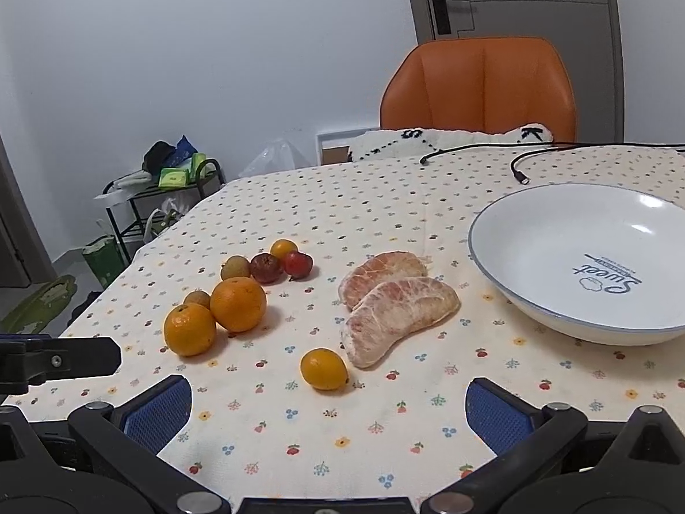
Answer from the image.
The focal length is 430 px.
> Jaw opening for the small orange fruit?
2.6 cm
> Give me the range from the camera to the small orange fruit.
24.2 cm
